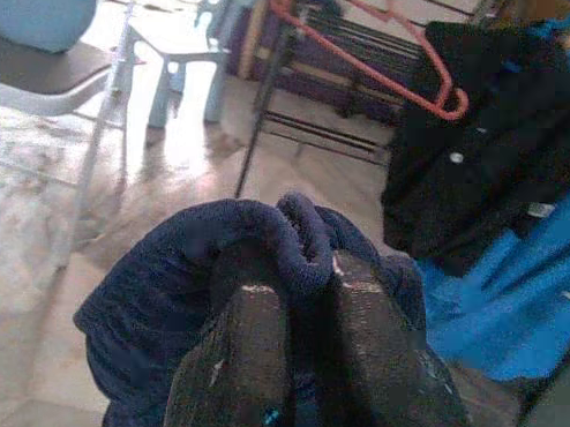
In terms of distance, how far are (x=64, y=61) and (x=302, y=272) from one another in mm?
1045

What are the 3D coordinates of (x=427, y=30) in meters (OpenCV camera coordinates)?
(0.226, -0.290, 0.774)

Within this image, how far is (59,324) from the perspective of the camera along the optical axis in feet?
3.011

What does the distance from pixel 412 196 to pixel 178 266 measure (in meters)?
0.739

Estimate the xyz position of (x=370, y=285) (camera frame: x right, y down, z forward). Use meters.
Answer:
(0.013, 0.011, 0.073)

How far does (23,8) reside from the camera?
93.4 cm

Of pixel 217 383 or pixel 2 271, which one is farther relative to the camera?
pixel 2 271

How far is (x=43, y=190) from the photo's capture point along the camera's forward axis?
1.212m

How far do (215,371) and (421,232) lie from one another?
2.544 feet

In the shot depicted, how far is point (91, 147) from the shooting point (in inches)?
40.59

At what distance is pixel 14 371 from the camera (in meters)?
0.818

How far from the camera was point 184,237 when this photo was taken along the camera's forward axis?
0.099 m

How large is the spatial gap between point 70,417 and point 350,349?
0.890 meters

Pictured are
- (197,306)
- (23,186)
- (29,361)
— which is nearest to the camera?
(197,306)

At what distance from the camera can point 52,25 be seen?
3.112 ft

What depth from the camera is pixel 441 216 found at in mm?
783

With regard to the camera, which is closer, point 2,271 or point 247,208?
point 247,208
